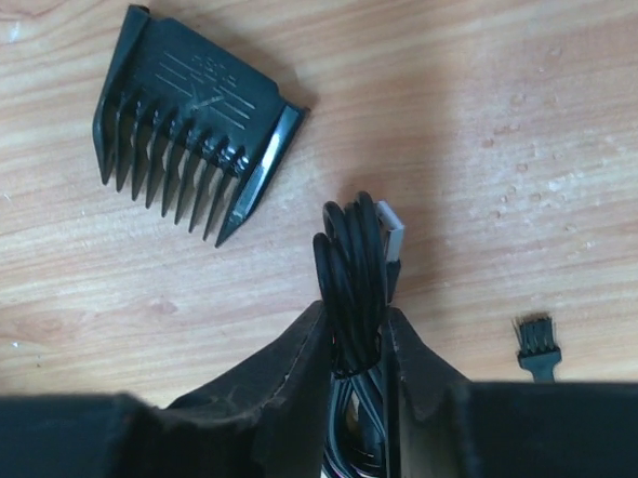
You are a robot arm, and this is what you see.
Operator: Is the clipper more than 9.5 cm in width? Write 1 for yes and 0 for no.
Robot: 0
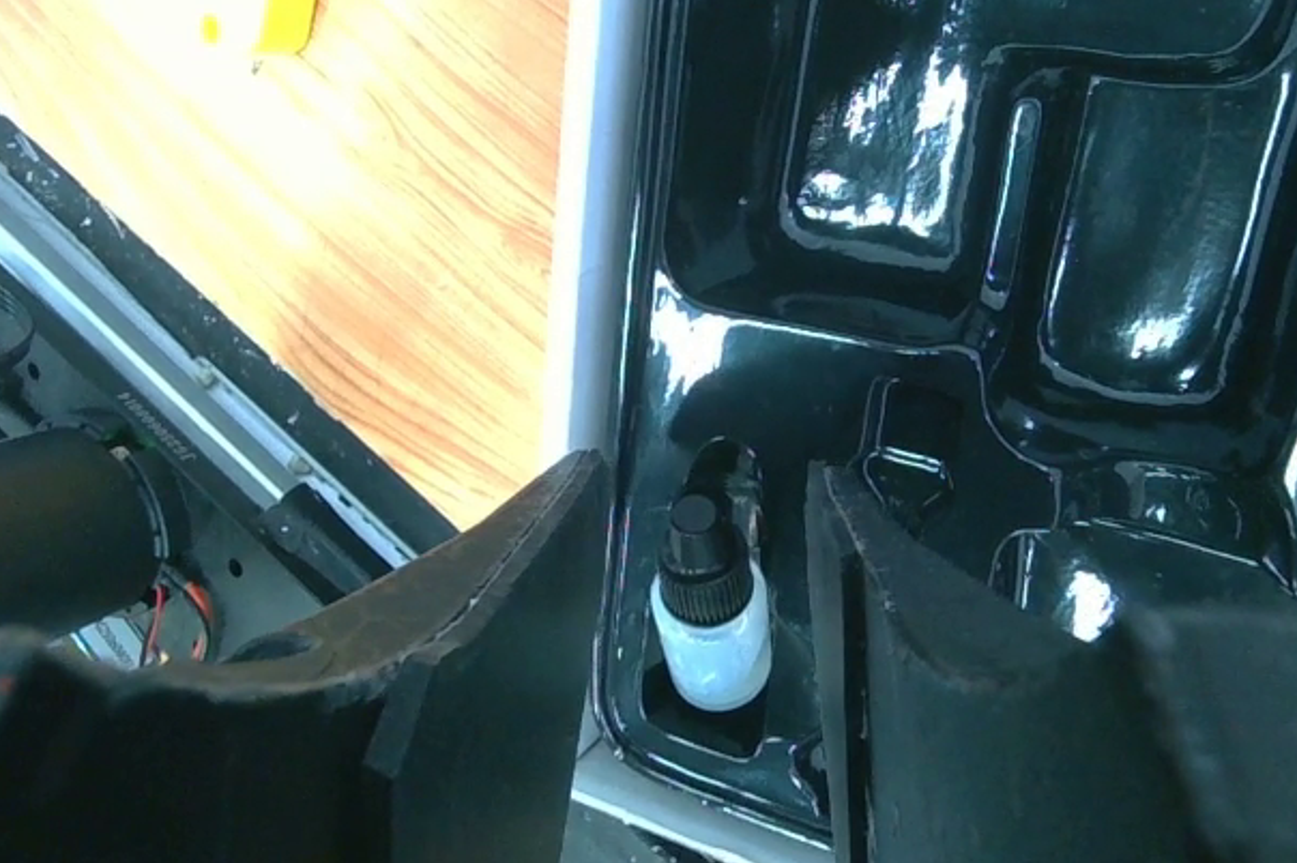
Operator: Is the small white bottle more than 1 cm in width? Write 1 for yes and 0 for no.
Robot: 1
